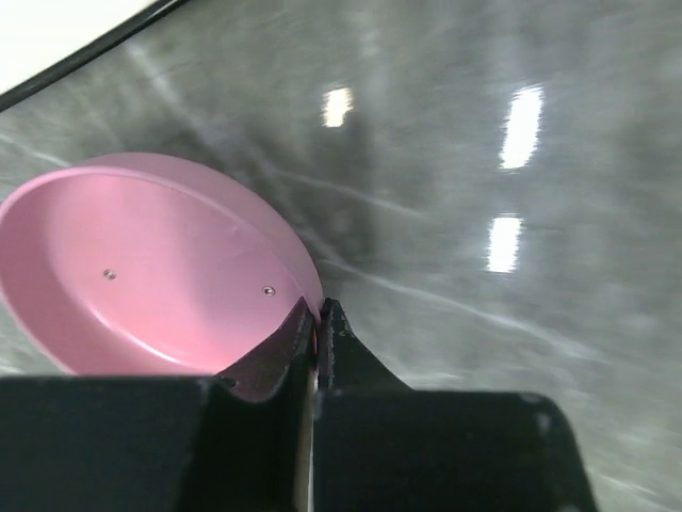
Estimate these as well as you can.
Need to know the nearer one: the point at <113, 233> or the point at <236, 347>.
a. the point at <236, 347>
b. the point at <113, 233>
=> b
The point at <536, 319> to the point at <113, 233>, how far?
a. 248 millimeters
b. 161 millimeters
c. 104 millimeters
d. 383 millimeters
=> b
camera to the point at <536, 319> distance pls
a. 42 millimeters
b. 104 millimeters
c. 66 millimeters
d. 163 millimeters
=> d
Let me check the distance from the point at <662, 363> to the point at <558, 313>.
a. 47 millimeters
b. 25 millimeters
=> a
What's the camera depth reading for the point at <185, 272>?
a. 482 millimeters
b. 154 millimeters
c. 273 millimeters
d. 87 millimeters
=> b
